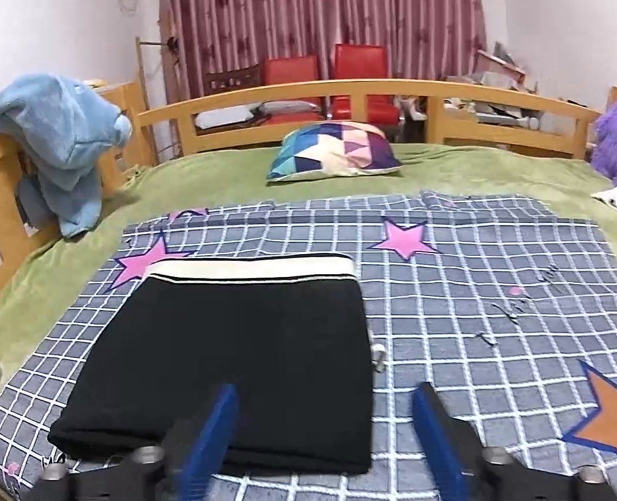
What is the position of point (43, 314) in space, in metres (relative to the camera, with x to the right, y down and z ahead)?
(-0.511, 0.100, 0.513)

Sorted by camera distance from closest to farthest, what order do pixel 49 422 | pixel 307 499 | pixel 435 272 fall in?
pixel 307 499 → pixel 49 422 → pixel 435 272

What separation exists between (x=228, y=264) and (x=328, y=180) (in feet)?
1.758

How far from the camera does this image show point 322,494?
233 mm

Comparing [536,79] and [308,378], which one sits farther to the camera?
[536,79]

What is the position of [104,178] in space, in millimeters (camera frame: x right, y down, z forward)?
(-741, -287, 1090)

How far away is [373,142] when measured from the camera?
0.966 meters

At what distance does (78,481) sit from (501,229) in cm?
66.8

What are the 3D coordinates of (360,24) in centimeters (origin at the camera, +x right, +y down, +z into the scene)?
(34.1, -163.7, 208.0)

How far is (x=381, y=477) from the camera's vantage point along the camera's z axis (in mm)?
241

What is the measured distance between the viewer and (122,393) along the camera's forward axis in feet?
0.973

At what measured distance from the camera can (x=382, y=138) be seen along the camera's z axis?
1.009 metres

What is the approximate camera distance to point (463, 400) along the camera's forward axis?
0.301 m

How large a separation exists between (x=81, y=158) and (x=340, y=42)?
2.034 m

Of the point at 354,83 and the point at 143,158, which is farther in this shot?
the point at 143,158

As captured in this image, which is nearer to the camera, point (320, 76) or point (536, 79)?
point (536, 79)

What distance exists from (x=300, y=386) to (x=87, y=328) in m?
0.381

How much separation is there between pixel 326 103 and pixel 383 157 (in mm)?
1486

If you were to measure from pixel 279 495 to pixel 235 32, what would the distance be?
2723 millimetres

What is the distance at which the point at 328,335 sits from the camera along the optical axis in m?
0.342

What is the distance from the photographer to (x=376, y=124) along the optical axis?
6.243 ft

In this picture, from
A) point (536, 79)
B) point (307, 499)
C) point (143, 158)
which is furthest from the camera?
point (536, 79)

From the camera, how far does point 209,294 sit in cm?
40.9
